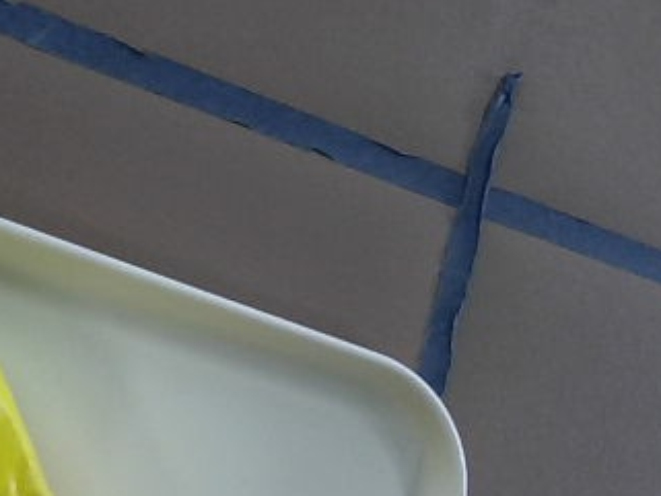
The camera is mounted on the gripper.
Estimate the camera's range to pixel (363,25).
around 27.2 cm

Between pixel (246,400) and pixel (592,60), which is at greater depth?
pixel (592,60)

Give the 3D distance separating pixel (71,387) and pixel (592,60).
around 18.2 cm

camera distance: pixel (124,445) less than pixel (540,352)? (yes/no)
yes

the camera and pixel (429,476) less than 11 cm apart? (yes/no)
no

